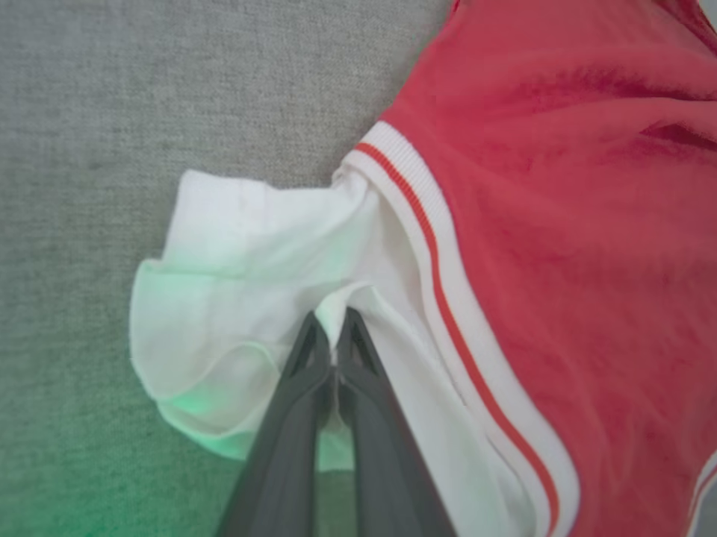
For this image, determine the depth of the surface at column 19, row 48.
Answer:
7.9 cm
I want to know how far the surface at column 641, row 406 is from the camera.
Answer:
12.5 cm
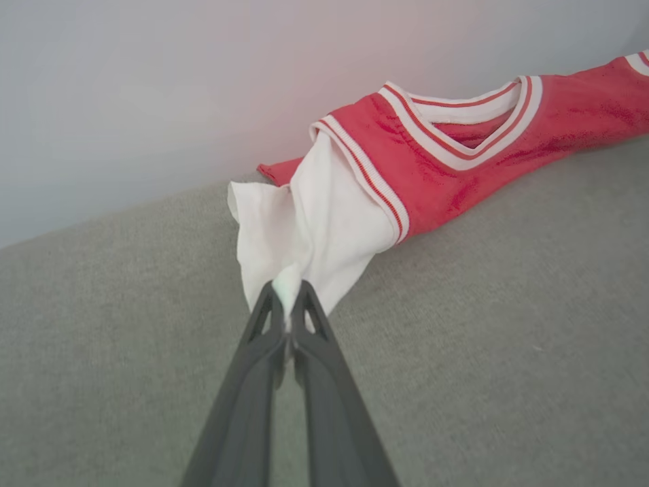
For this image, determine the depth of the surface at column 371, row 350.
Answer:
17.8 cm
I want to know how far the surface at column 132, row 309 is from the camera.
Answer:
19.1 cm
